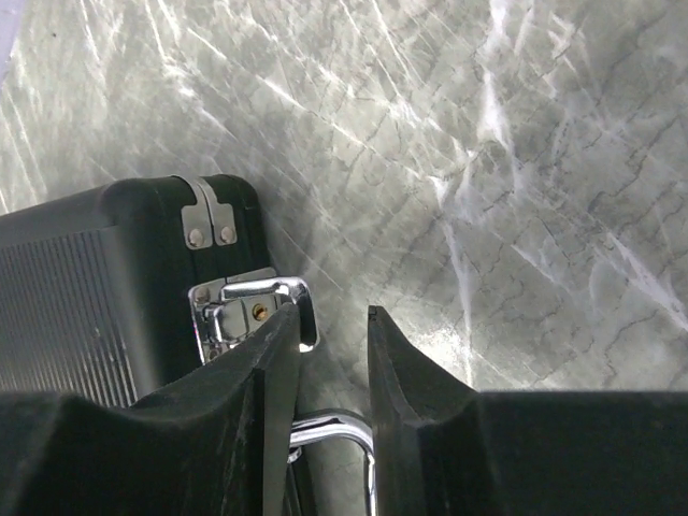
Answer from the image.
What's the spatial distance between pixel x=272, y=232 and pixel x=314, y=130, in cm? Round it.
5 cm.
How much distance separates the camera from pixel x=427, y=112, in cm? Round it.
15 cm.
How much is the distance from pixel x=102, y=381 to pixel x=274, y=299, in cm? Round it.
7 cm.
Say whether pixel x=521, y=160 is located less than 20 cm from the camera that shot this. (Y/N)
Y.
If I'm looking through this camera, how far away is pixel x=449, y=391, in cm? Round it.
8 cm.
